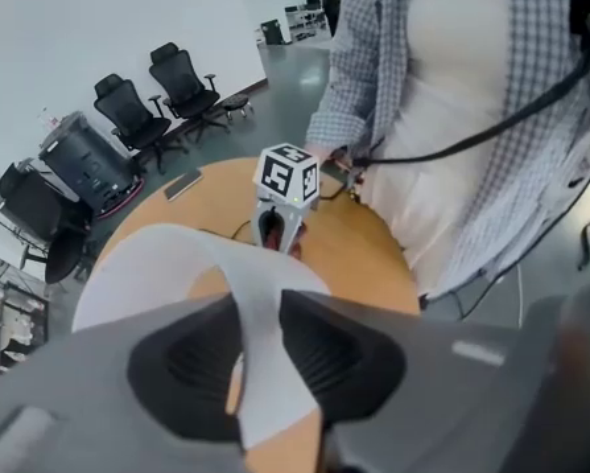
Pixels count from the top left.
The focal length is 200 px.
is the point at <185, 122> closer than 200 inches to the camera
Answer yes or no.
yes
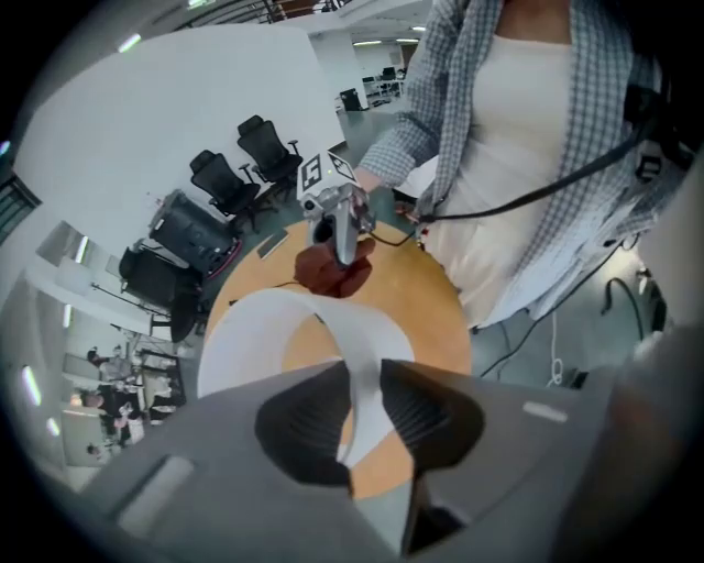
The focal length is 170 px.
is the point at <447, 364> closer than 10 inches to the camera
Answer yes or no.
no
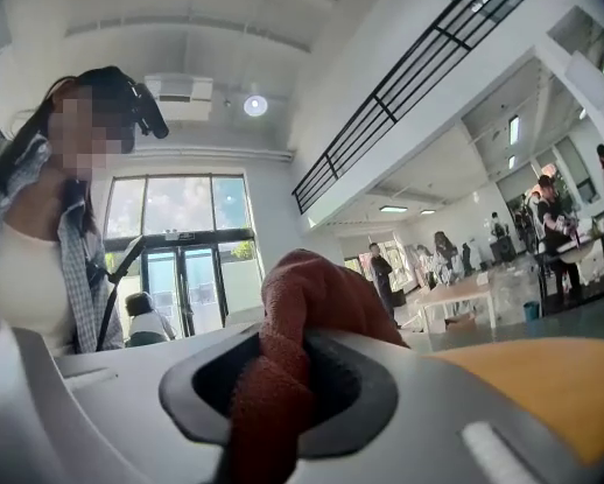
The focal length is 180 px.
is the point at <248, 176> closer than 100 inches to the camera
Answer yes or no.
no
